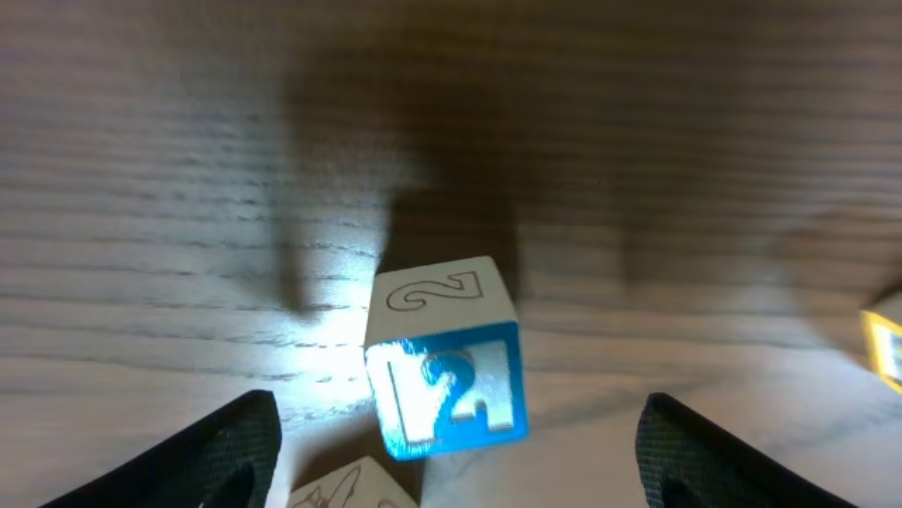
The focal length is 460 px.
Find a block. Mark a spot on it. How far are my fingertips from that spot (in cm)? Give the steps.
Where the fingertips would meet: pixel (450, 416), depth ≈ 9.5 cm
Block: pixel (443, 329), depth ≈ 8.4 cm
Ahead = object depth - fingertip depth = 8.4 - 9.5 = -1.1 cm
Right of the fingertips ≈ -0.1 cm
Down from the fingertips ≈ -2.0 cm
Straight-line distance = √(ahead² + right² + down²) = √((-1.1)² + (-0.1)² + (-2.0)²) = 2.3 cm
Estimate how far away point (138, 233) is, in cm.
10.1
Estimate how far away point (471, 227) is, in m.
0.107
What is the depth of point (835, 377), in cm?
13.8
